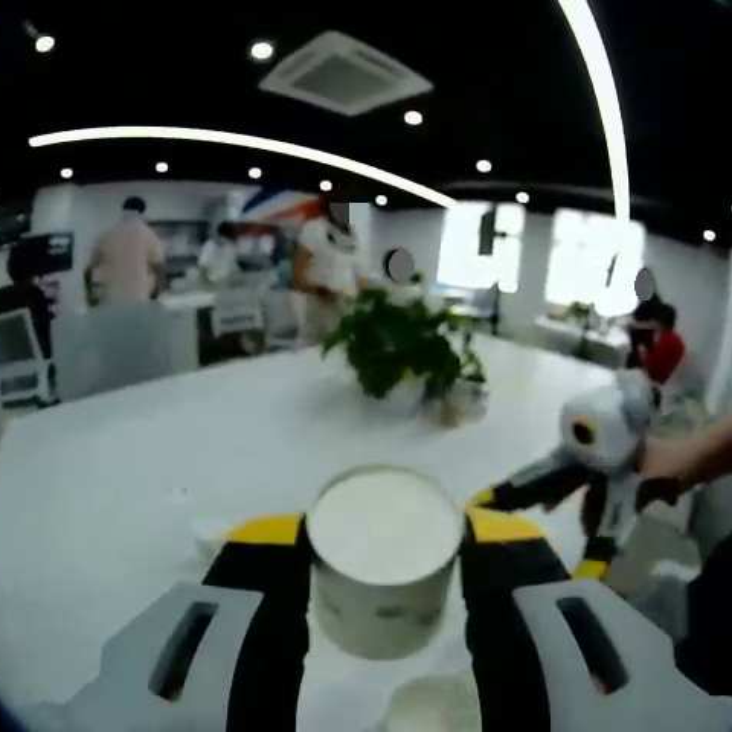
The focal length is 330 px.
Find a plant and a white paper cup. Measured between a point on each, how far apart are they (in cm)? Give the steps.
Plant: at (392, 339), depth: about 71.4 cm
White paper cup: at (385, 529), depth: about 9.4 cm
Offset across the image: about 13.2 cm
Depth offset = 71.4 - 9.4 = 62.0 cm
Distance = sqrt(offset across the image^2 + depth offset^2) = sqrt(13.2^2 + 62.0^2) = 63.4 cm
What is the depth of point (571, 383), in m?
1.204
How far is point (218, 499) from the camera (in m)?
0.474
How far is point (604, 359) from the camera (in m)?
2.389
